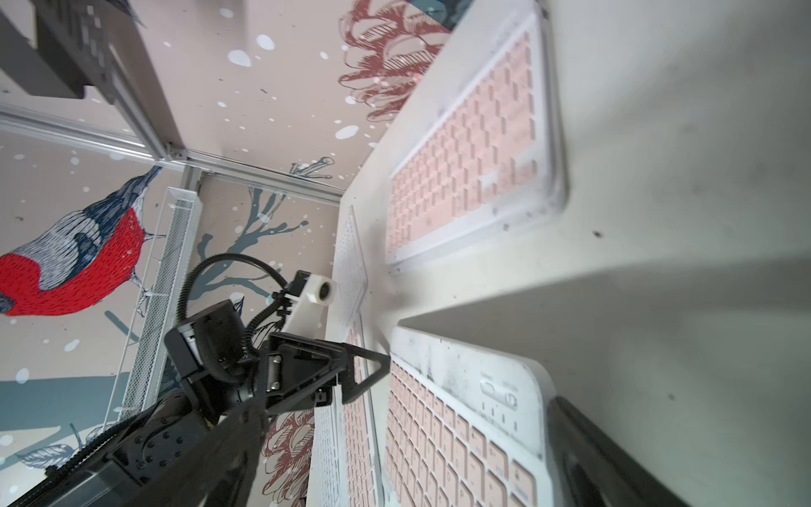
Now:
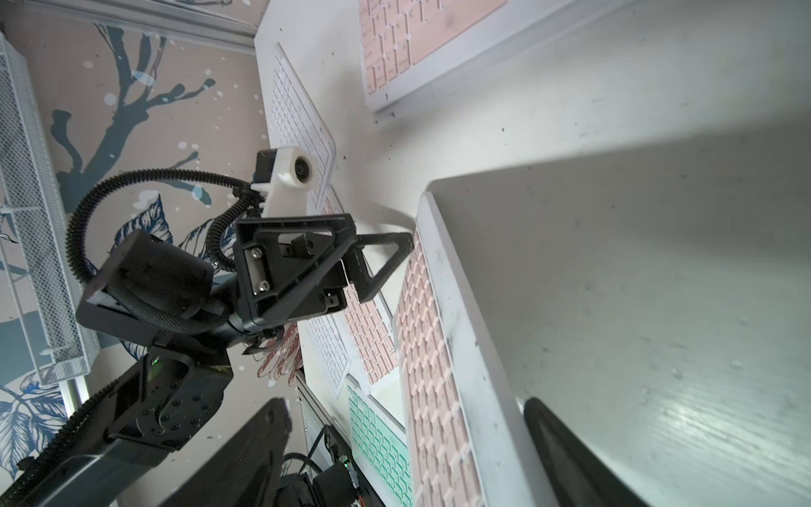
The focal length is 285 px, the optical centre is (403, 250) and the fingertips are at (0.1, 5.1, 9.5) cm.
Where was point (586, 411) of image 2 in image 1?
out of view
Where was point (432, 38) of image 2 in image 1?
[421, 228]
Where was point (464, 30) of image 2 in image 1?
[435, 228]
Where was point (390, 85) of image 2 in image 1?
[398, 250]
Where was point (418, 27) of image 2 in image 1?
[415, 219]
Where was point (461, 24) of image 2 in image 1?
[433, 225]
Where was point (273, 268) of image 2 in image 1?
[284, 373]
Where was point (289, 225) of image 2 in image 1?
[303, 345]
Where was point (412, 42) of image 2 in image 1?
[411, 227]
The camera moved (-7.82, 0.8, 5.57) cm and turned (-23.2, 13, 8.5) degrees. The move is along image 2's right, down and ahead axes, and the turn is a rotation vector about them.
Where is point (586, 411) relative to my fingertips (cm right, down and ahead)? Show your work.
In image 1: out of view, so can't triangulate
Depth ≈ 17.1 cm
Right of the camera ≈ 11.0 cm
Down from the camera ≈ 9.0 cm
Offset = (right, down, depth) - fingertips = (11.0, 9.0, 17.1) - (0.1, 5.1, 9.5) = (10.9, 3.9, 7.6) cm
Between the fingers? no
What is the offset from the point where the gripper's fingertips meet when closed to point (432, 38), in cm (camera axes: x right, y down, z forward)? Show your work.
In image 1: (421, 228)
Lens distortion: small
Without the rotation = (421, 228) rotated by (23.2, -13, -8.5) degrees = (340, 102)
Shift in x = 340 - 432 = -92 px
Pixels from centre = 340 - 403 = -63 px
Depth = (focal length * move right - pixels from centre * move ahead) / shift = (285 * (-7.82) - (-63) * 5.57) / (-92) = (-2228.7 - (-350.91)) / (-92) = -1877.79 / (-92) = 20.4 cm
Right of the camera ≈ 2.1 cm
Down from the camera ≈ -14.1 cm
Offset = (right, down, depth) - fingertips = (2.1, -14.1, 20.4) - (0.1, 5.1, 9.5) = (2.0, -19.2, 10.9) cm
Between the fingers? no
